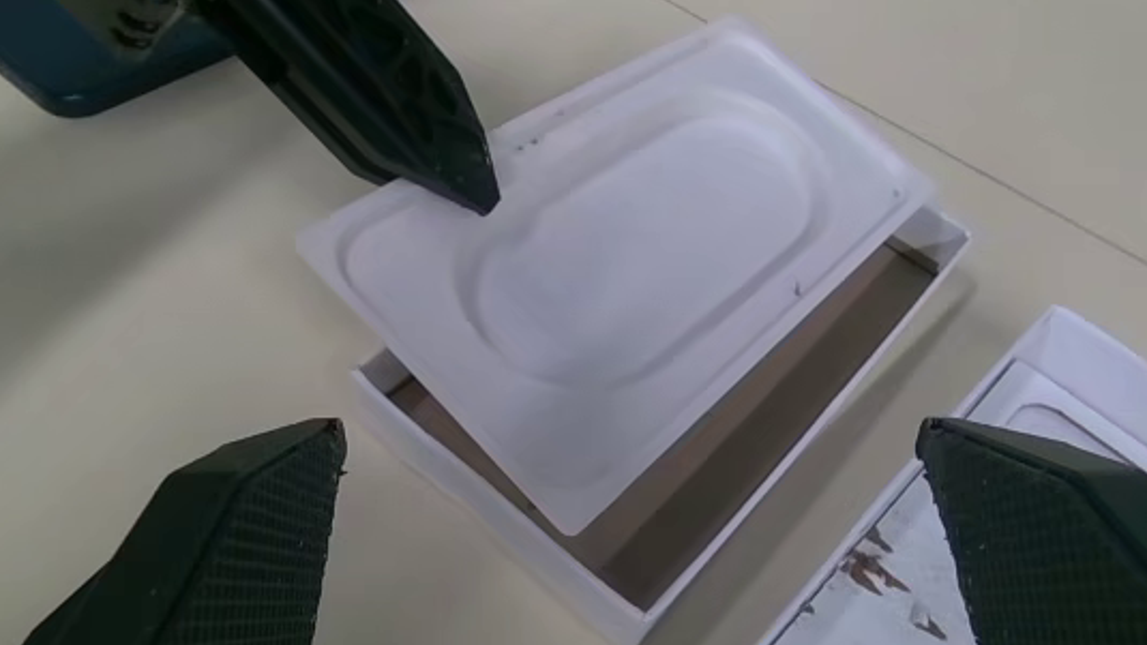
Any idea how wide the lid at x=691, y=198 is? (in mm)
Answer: A grasp on the lid at x=691, y=198 requires a jaw opening of about 85 mm.
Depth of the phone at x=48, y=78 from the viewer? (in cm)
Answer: The estimated depth of the phone at x=48, y=78 from the camera is 25.8 cm.
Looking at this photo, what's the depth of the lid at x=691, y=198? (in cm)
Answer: The lid at x=691, y=198 lies at roughly 22.6 cm from the camera.
